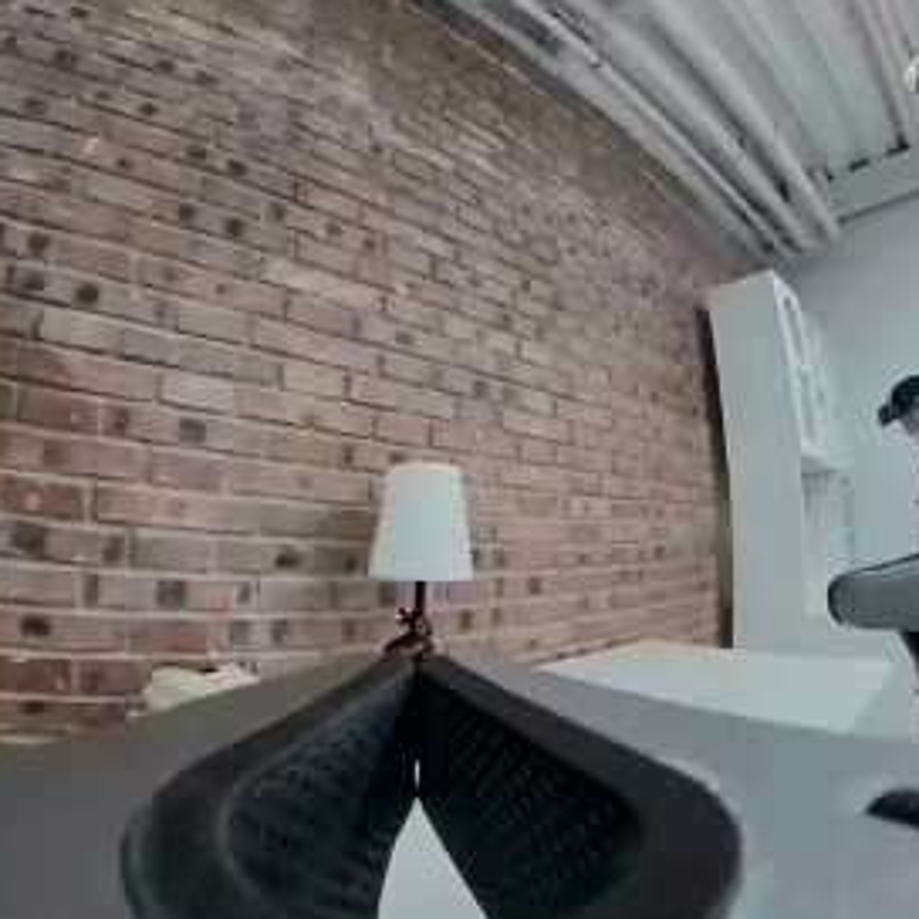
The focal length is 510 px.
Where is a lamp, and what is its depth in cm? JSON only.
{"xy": [420, 532], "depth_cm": 71.4}
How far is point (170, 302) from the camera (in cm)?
72.0
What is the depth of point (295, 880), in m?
0.07
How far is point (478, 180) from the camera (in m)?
1.16
